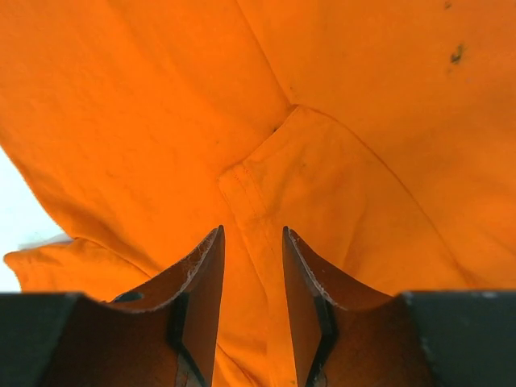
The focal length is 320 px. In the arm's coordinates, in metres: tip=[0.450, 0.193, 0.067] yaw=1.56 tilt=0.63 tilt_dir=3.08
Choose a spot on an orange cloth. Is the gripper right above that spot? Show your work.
Orange cloth: pixel (350, 122)
Spot straight below the gripper: (249, 209)
Gap right in the picture ≈ 0.059 m
Gap up in the picture ≈ 0.053 m
Picture right, in the arm's axes = (cos(yaw), sin(yaw)) = (cos(1.56), sin(1.56)) = (0.011, 1.000)
Picture up, in the arm's axes = (-sin(yaw), cos(yaw)) = (-1.000, 0.011)
Move = gap right × picture right + gap up × picture up = 0.059 × (0.011, 1.000) + 0.053 × (-1.000, 0.011) = (-0.052, 0.060) m
Goal = tip + move = (0.450, 0.193) + (-0.052, 0.060) = (0.398, 0.253) m
Length of the move = √((-0.052)² + 0.060²) = 0.079 m
Lined up (within 0.02 m)? 0.079 ≥ 0.02, so no
